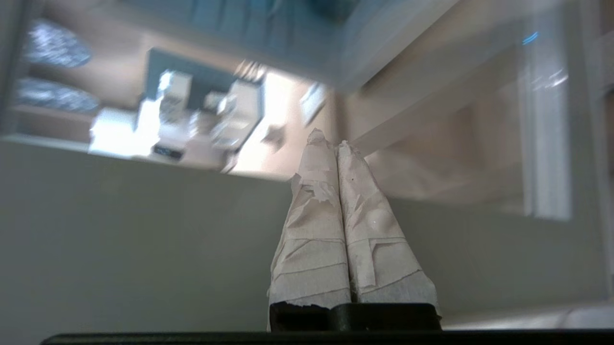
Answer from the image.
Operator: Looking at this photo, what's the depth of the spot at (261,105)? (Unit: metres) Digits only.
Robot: 1.158
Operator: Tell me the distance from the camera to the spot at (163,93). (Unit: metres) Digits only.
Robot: 1.076
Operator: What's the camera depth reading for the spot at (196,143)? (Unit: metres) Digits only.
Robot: 1.315
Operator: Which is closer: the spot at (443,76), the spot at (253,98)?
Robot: spot at (443,76)
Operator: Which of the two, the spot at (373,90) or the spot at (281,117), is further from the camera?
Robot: spot at (281,117)
